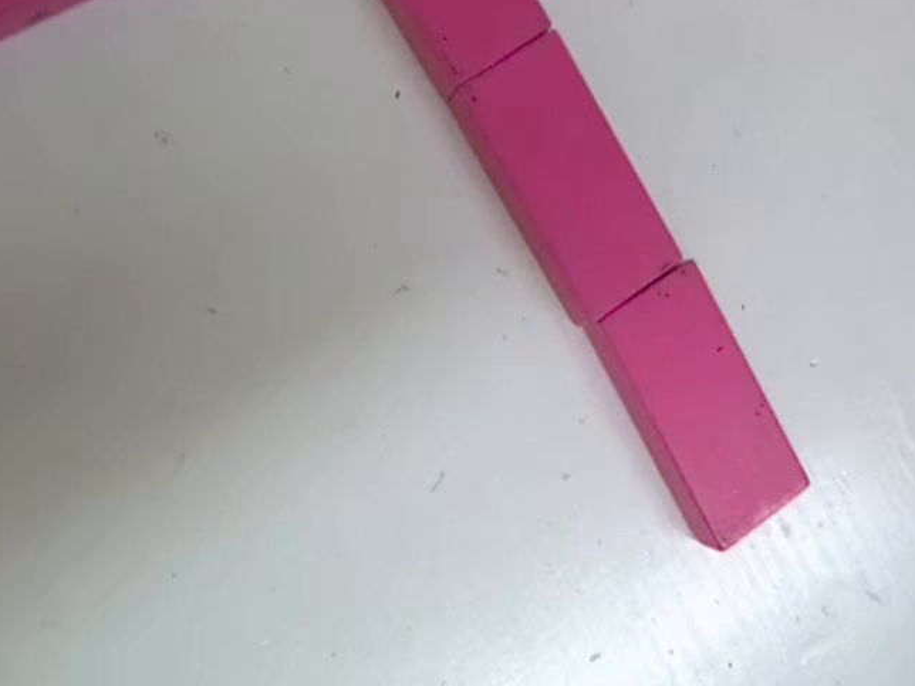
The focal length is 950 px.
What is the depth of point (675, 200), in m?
0.239
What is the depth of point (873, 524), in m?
0.246
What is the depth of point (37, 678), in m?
0.197
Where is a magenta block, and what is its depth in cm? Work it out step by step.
Pixel: (731, 469)
Edge pixels: (639, 294), (761, 523)
Apparent span = sqrt((761 - 639)^2 + (523 - 294)^2) = 259 px
True span ≈ 5.9 cm
Depth = focal length * true span / apparent span = 950 * 5.9 / 259 = 21.6 cm
